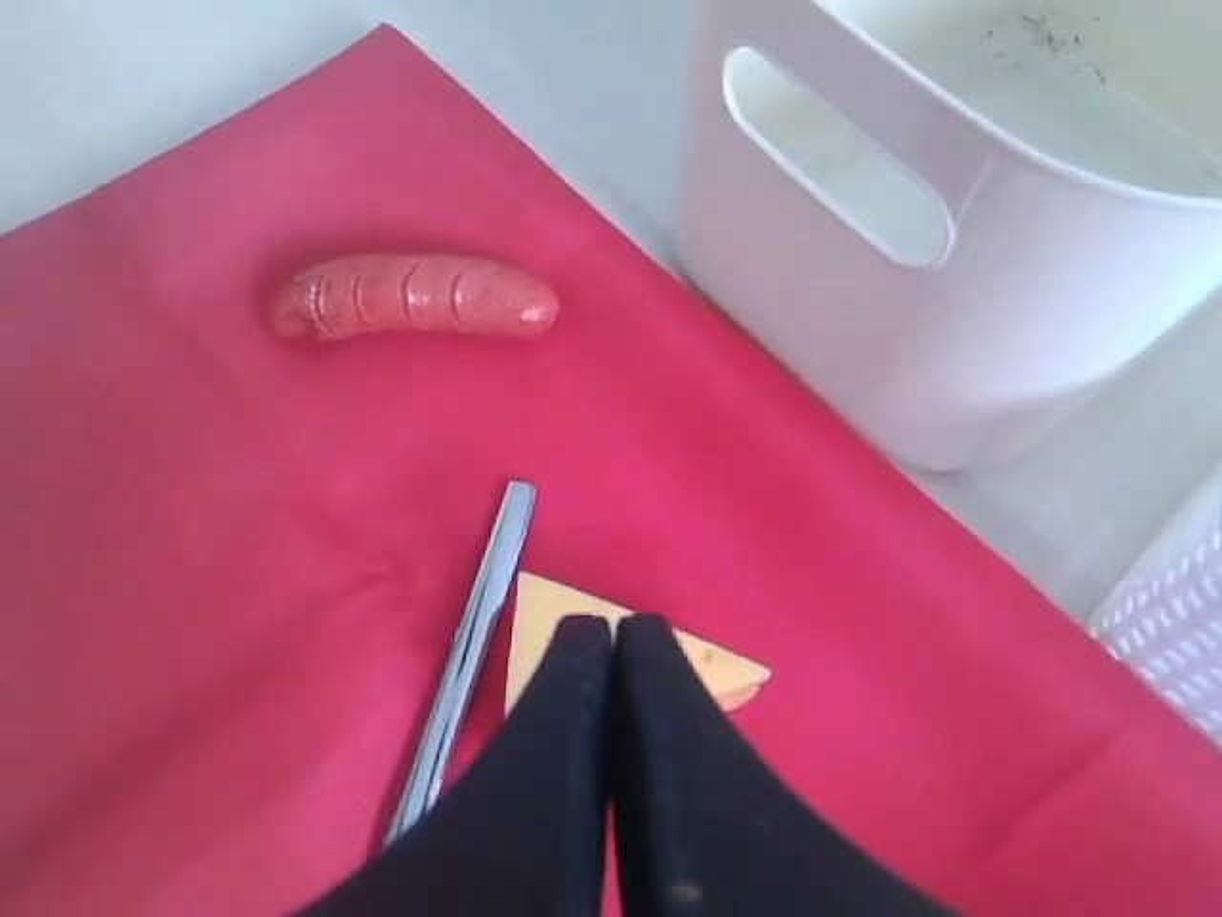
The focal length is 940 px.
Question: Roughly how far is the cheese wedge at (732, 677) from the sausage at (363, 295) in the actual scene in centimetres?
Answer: 16.7 cm

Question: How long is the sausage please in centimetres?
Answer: 9.3 cm

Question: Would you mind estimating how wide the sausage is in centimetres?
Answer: 2.5 cm

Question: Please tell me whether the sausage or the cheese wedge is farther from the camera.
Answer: the sausage

